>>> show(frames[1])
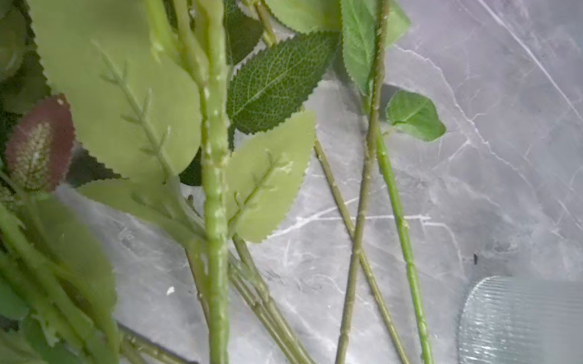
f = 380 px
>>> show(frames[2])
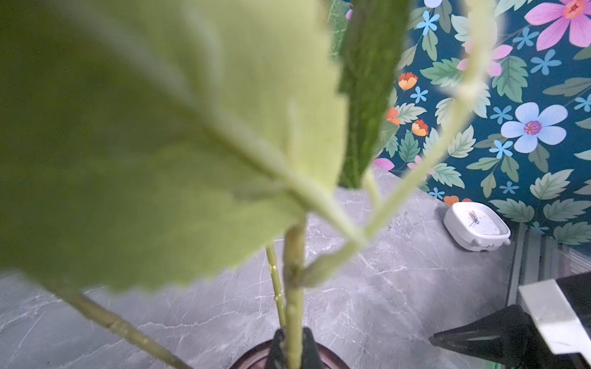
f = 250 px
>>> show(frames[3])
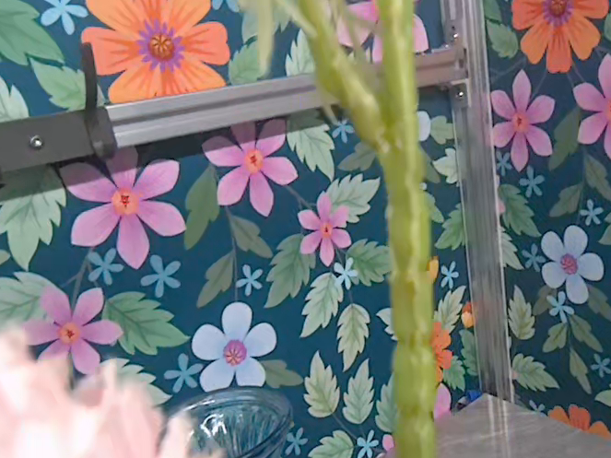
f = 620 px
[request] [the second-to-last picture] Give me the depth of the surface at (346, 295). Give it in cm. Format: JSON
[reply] {"answer_cm": 39.6}
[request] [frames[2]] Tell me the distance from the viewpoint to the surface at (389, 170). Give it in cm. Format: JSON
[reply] {"answer_cm": 68.3}
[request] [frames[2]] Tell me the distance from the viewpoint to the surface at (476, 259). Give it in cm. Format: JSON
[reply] {"answer_cm": 46.5}
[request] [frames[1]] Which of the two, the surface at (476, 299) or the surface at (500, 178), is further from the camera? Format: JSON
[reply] {"answer": "surface at (500, 178)"}
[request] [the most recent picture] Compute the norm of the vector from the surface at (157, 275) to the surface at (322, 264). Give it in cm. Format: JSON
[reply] {"answer_cm": 17.3}
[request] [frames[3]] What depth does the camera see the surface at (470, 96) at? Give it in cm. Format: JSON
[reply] {"answer_cm": 74.1}
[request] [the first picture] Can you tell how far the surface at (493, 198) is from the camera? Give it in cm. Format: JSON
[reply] {"answer_cm": 29.5}
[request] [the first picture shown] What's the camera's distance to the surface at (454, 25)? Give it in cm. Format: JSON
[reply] {"answer_cm": 31.0}
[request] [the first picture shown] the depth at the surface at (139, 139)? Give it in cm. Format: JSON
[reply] {"answer_cm": 11.4}
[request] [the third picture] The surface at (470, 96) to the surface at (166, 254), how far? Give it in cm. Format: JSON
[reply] {"answer_cm": 39.0}
